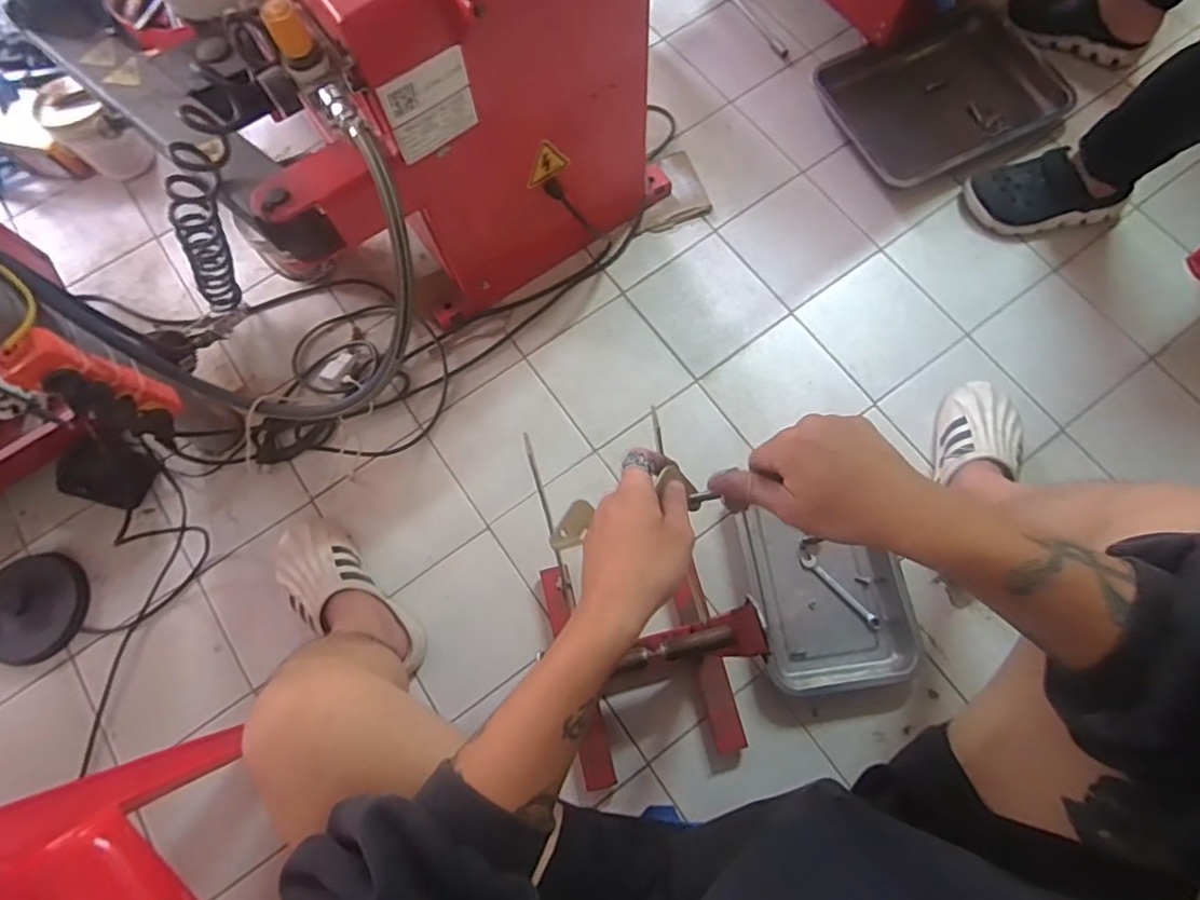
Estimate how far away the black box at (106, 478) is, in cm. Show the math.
Edge pixels: (58, 459), (152, 485)
Real size across the view ~ 15.9 cm
Apparent size = sqrt((152 - 58)**2 + (485 - 459)**2) = 98 px
Focal length ~ 620 px
Depth = focal length * real size / apparent size = 620 * 15.9 / 98 = 100.6 cm
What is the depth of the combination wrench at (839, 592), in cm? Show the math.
Edge pixels: (798, 551), (877, 630)
Real size across the view ~ 16.2 cm
Apparent size = sqrt((877 - 798)**2 + (630 - 551)**2) = 112 px
Depth = focal length * real size / apparent size = 620 * 16.2 / 112 = 89.7 cm
